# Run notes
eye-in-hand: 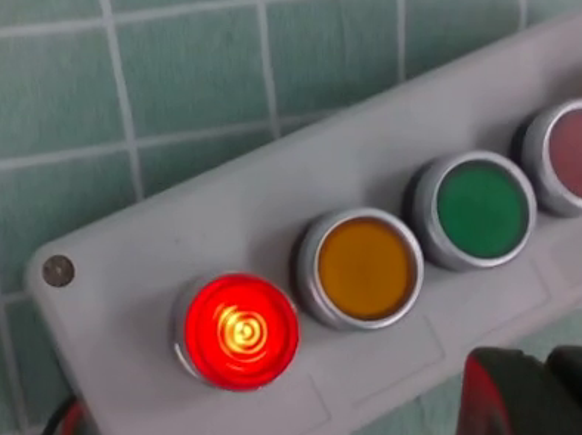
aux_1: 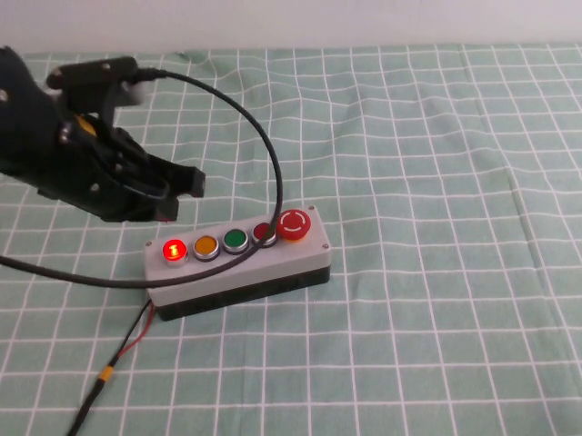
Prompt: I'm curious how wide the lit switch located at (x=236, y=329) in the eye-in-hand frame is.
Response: ~2.5 centimetres.

